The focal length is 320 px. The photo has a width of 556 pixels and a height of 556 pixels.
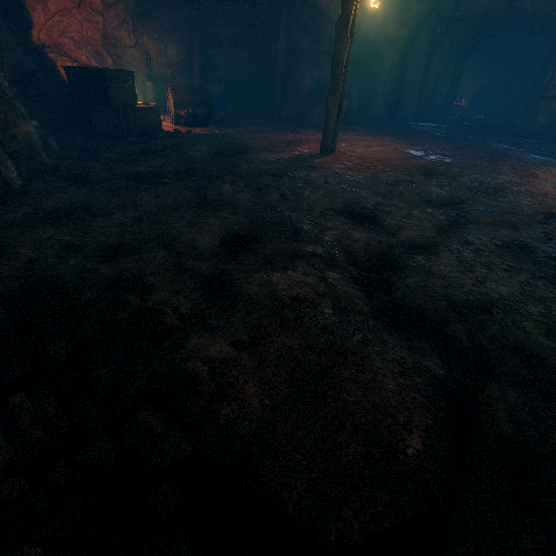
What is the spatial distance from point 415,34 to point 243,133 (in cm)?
1084

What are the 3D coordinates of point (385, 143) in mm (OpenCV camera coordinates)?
(3800, -4788, 11635)

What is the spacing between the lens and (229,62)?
13.6 metres

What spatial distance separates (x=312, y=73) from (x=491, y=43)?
15.1 metres

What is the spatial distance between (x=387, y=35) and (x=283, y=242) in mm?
15194

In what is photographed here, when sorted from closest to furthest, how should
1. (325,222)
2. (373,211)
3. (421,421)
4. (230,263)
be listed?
(421,421)
(230,263)
(325,222)
(373,211)

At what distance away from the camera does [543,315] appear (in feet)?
11.8

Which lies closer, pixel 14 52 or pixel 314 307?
pixel 314 307

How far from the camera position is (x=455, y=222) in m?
5.79

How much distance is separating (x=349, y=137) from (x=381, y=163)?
12.1 ft

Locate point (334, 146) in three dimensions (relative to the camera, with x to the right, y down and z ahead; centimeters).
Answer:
(171, -400, 991)

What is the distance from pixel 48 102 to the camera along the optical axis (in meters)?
10.1

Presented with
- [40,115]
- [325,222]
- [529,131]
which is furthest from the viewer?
[529,131]

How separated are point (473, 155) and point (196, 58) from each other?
1130cm

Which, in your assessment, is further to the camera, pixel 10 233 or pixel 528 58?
pixel 528 58

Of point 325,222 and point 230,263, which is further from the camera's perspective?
point 325,222

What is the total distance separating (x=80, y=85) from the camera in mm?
9687

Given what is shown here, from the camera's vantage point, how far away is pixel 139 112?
32.7 ft

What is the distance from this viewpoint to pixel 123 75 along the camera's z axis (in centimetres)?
934

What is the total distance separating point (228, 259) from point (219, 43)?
14.7 meters

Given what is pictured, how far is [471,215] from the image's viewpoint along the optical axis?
20.0 ft

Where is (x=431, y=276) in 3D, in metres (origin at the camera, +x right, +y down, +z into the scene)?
(1.90, -0.01, 4.08)

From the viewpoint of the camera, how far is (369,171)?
8.31 m
